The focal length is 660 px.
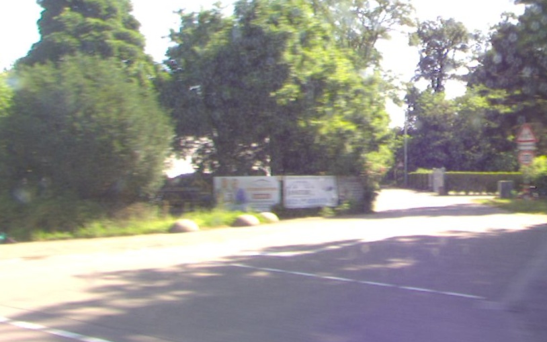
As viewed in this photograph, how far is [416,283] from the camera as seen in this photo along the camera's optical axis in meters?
9.35

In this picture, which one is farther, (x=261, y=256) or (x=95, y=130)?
(x=95, y=130)

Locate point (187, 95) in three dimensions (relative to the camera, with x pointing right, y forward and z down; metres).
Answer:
(-3.45, 29.54, -3.10)

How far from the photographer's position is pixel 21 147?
2091 cm

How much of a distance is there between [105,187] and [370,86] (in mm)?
11191

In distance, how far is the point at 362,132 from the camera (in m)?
26.8

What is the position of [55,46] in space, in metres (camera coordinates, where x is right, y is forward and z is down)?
(-7.60, 26.20, -4.29)

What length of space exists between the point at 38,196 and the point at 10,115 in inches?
96.8

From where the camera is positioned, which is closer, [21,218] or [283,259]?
[283,259]

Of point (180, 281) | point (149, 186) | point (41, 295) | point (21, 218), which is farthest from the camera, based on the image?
point (149, 186)

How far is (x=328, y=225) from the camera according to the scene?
20468 mm

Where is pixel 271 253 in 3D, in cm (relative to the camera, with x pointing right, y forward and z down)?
(-1, 1275, 151)

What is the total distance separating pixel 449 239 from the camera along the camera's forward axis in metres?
14.6

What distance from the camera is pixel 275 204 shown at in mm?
25882

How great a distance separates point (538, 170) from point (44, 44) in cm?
2557

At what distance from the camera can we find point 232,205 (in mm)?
26166

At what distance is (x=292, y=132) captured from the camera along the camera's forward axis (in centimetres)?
2798

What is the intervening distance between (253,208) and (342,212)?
350 centimetres

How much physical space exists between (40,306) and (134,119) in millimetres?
12653

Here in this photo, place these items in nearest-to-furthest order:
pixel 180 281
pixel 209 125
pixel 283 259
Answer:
pixel 180 281 < pixel 283 259 < pixel 209 125

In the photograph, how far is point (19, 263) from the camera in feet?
44.8

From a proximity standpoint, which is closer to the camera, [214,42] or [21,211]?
[21,211]

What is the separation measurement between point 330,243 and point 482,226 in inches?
230
